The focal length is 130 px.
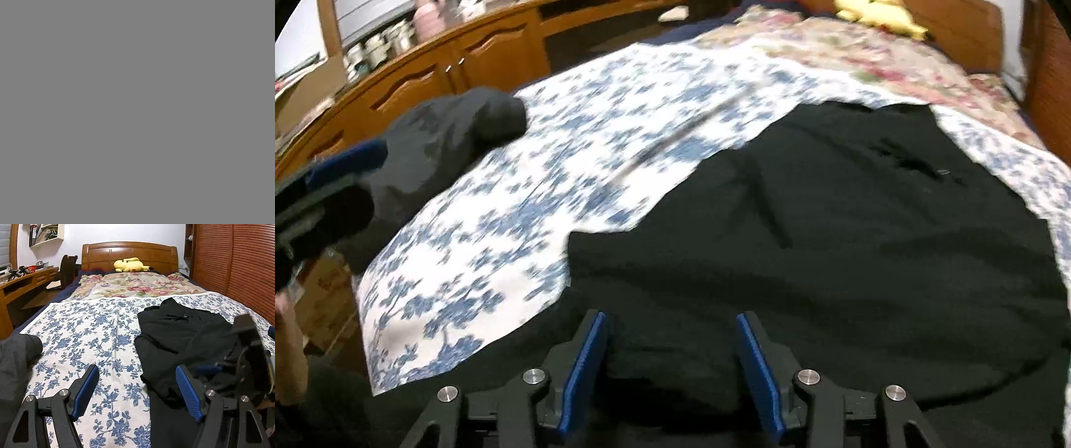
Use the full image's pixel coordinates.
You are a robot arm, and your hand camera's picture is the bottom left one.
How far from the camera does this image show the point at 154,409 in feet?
0.647

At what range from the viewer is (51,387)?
0.228 m

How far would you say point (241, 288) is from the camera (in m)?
0.818

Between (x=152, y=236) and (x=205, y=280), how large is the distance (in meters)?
1.082

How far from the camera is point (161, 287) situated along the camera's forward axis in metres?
1.123

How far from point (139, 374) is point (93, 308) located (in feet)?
1.544

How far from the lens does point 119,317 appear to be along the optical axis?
1.760 feet

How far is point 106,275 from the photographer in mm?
1414

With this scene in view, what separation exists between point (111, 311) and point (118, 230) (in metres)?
1.719

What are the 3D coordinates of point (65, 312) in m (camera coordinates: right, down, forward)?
(-0.375, -0.124, 0.596)

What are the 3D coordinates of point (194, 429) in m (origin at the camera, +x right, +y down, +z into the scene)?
(0.091, 0.149, 0.151)

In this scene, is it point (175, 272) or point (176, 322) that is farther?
point (175, 272)

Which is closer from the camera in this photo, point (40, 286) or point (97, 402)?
point (97, 402)

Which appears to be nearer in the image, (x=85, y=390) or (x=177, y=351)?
(x=85, y=390)

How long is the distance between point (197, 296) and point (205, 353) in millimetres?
638

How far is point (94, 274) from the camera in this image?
1438 millimetres

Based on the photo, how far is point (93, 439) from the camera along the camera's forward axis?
0.145 metres
